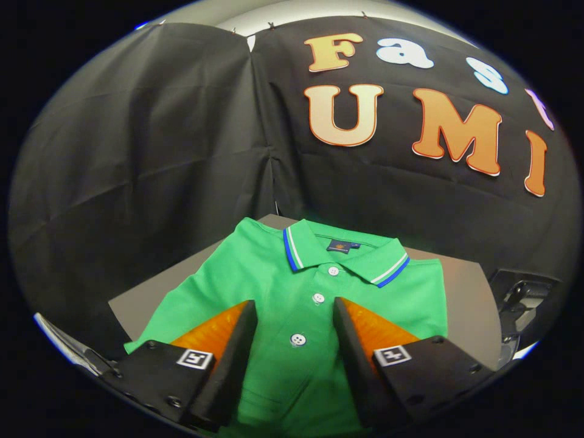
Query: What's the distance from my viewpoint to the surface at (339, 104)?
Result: 71.4 cm.
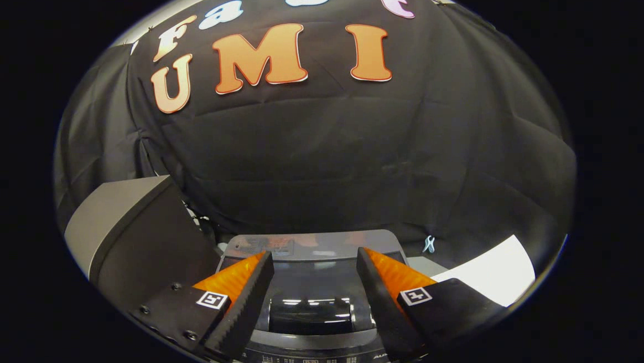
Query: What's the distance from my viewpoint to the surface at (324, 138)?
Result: 67.6 cm.
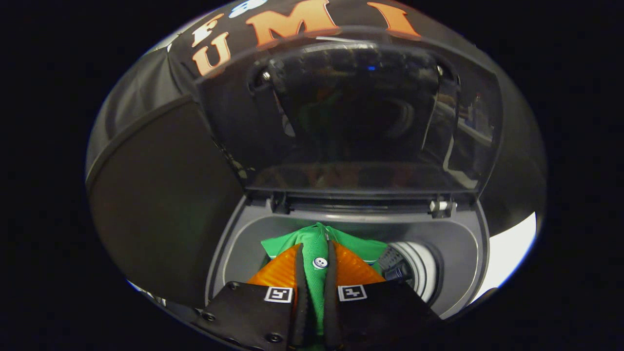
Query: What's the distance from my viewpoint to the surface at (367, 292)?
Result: 6.0 cm.
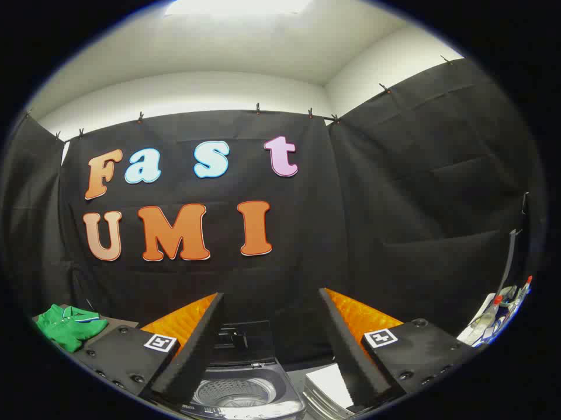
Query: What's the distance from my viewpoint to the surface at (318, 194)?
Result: 111.1 cm.
